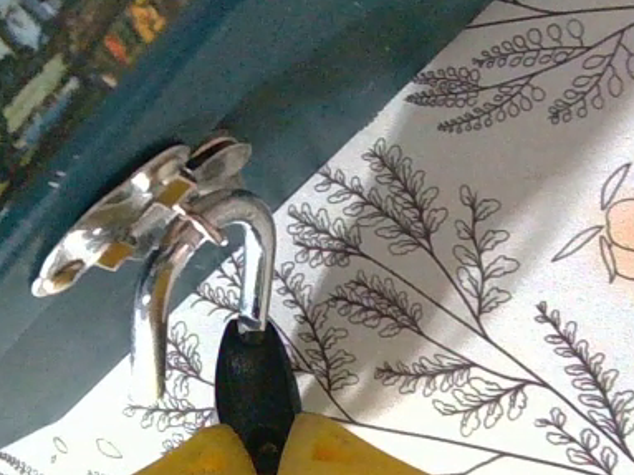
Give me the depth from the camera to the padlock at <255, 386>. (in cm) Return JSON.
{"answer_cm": 9.5}
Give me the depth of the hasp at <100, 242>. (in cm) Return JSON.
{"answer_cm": 6.3}
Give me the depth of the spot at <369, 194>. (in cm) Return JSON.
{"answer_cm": 12.3}
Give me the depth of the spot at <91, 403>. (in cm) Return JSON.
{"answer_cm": 14.3}
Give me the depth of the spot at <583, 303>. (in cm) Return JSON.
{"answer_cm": 11.4}
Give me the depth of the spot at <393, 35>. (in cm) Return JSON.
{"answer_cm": 8.8}
